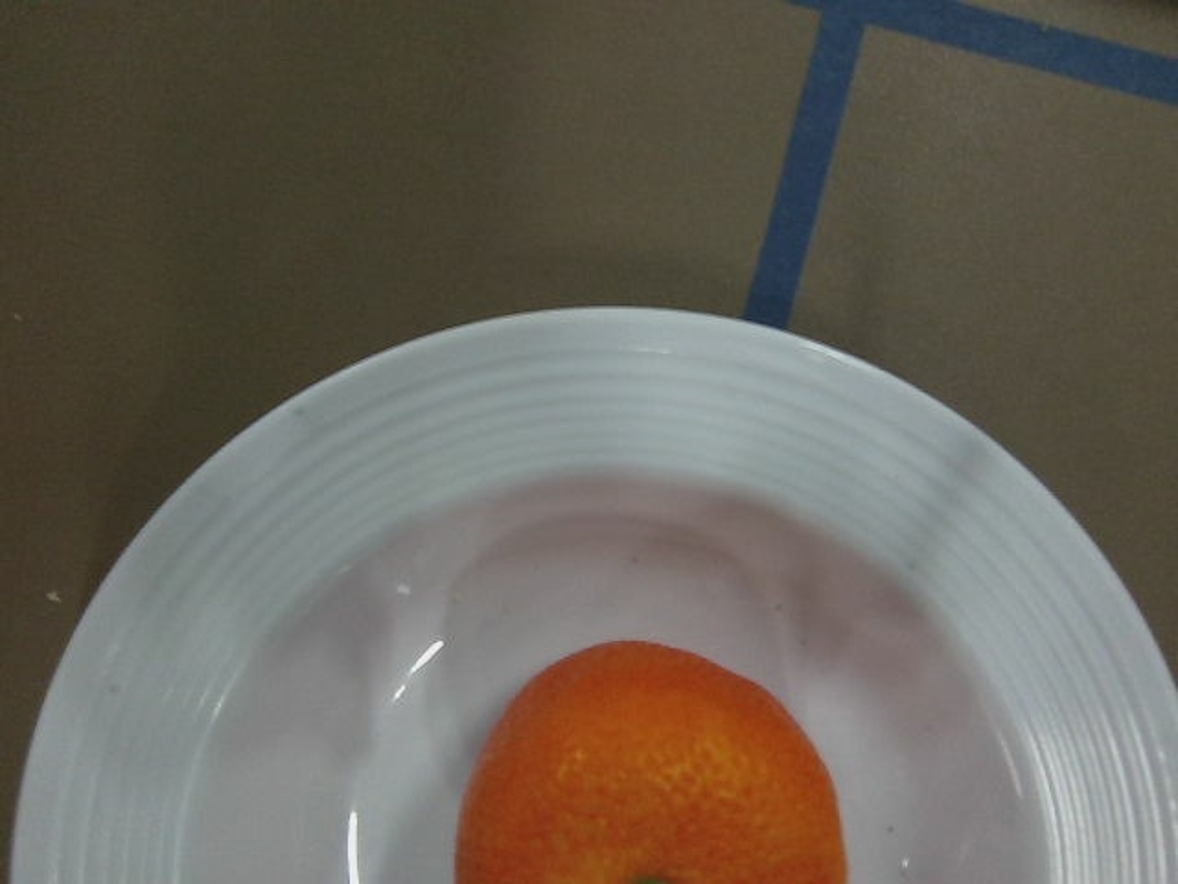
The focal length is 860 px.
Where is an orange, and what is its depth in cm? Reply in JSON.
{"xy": [639, 765], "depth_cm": 13.8}
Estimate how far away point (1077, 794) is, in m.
0.156
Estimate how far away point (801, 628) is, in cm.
17.2
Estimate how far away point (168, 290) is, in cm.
18.8
